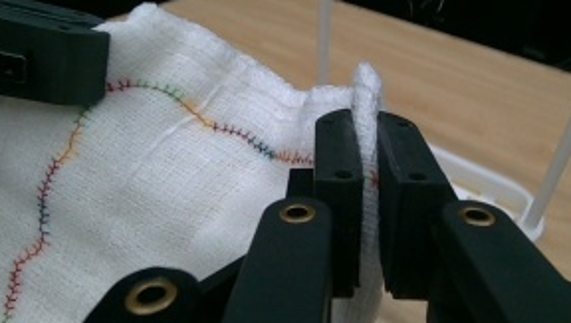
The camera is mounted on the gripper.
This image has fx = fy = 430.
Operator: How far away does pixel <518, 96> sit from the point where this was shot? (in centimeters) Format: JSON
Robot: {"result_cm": 40.3}
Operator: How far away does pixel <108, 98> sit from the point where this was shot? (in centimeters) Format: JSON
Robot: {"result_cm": 12.6}
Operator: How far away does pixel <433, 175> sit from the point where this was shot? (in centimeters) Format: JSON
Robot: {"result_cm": 7.7}
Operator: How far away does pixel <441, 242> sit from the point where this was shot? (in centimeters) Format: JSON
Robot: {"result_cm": 6.8}
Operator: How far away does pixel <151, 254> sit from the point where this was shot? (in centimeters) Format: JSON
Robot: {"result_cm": 10.7}
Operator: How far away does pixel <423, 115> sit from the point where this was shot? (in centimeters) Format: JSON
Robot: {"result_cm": 37.4}
